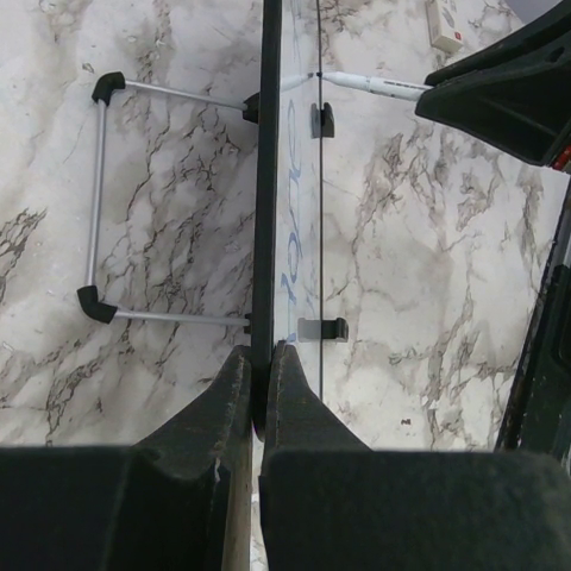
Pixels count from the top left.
Work out how far left or right the white marker at <388, 88> is from the claw. Report lengths in cm. Roughly is fine.
Answer: Seen from the wrist camera, the white marker at <388, 88> is offset from the fingertips by 7 centimetres to the right.
How far ahead of the fingertips, along the approach axis, is the white marker at <388, 88> in cm? Roughly is fine.
Answer: Only counting the approach direction, the white marker at <388, 88> is forward of the fingertip plane by 21 centimetres.
